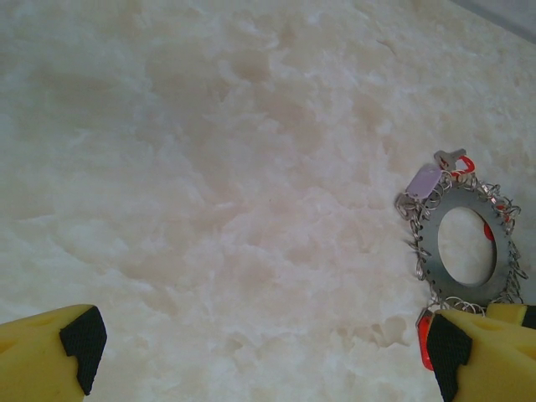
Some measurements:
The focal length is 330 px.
### Is the gripper currently to the right of the white-tagged key at (423, 179), so that it must move left?
Nope.

### How far forward must the end effector still travel before its fingertips come level with the white-tagged key at (423, 179)?
26.1 centimeters.

